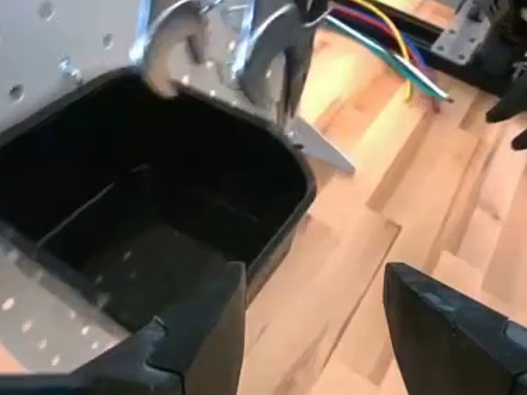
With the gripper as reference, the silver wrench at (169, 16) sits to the left.
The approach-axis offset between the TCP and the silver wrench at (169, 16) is 14.1 centimeters.
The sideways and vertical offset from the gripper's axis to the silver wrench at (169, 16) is 6.2 centimeters left and 6.5 centimeters up.
